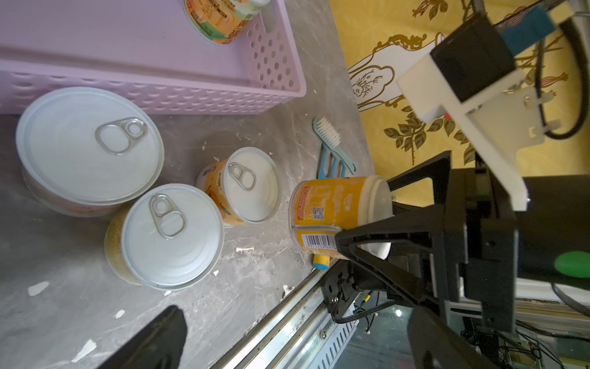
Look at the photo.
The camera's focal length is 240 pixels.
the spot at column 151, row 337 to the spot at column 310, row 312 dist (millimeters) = 311
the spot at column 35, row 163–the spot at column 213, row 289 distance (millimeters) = 180
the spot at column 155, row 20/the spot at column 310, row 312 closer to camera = spot at column 155, row 20
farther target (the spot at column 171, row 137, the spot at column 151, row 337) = spot at column 171, row 137
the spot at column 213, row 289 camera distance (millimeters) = 255
